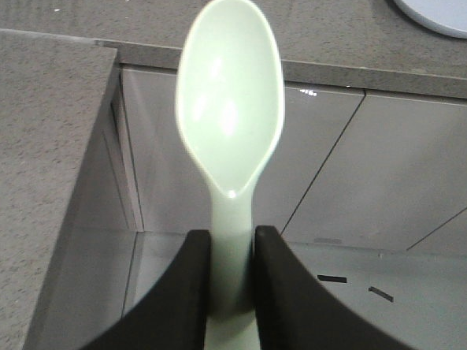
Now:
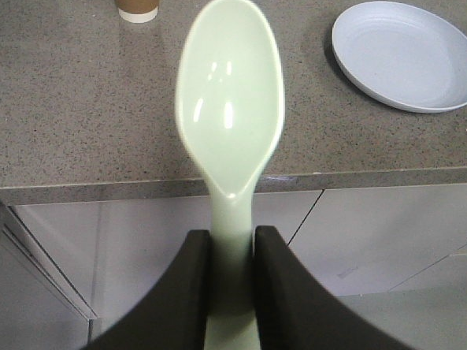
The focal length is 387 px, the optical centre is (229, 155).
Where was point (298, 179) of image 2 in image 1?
[346, 72]
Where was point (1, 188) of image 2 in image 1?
[123, 41]
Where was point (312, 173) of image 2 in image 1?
[359, 67]
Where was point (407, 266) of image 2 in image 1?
[429, 214]
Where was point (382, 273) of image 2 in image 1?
[404, 221]
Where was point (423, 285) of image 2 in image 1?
[442, 249]
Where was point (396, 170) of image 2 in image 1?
[429, 75]
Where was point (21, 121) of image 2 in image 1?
[137, 2]
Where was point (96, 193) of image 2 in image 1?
hidden
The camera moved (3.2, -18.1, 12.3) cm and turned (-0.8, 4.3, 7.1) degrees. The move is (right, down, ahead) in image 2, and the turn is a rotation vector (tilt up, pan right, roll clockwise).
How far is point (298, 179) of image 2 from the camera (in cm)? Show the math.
Same point in image 1: (346, 72)
Lens distortion: small
Without the rotation = (346, 72) rotated by (0.8, -4.3, -7.1) degrees = (304, 56)
Shift in y = 56 - 179 = -123 px
Pixels from centre = 56 - 155 = -99 px
Depth = (focal length · move down - pixels from centre · move ahead) / shift = (387 · (-18.1) - (-99) · 12.3) / (-123) = (-7004.7 - (-1217.7)) / (-123) = -5787 / (-123) = 47.0 cm
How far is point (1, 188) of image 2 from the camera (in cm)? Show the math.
Same point in image 1: (123, 41)
Lens distortion: small
Without the rotation = (123, 41) rotated by (0.8, -4.3, -7.1) degrees = (76, 48)
Shift in y = 48 - 188 = -140 px
Pixels from centre = 48 - 155 = -107 px
Depth = (focal length · move down - pixels from centre · move ahead) / shift = (387 · (-18.1) - (-107) · 12.3) / (-140) = (-7004.7 - (-1316.1)) / (-140) = -5688.6 / (-140) = 40.6 cm
